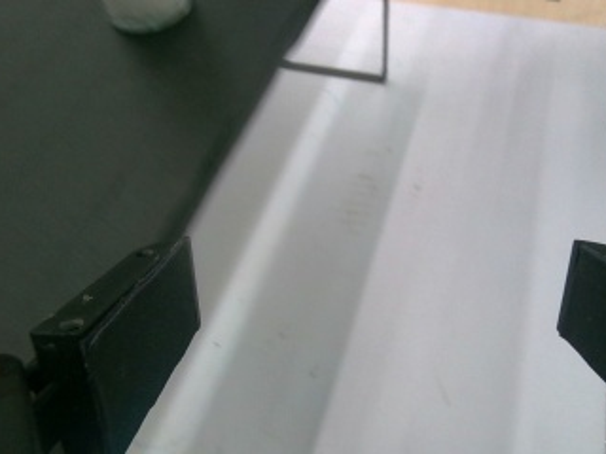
In the actual world, pixel <464, 114> is how far from pixel <408, 307>? Tell me briefly.

The distance from pixel <464, 114> to pixel <408, 307> is 0.238 m.

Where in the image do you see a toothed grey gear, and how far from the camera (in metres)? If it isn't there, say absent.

absent

Could you check if pixel <576, 392> is closer to the camera than 0.17 m? True or false?

false

What is the distance between the camera and the white sheet seen at <464, 235>? Answer in a sentence. If it isn't there, say absent.

The estimated depth of the white sheet seen at <464, 235> from the camera is 0.371 m.

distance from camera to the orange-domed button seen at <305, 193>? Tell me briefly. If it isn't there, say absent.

absent

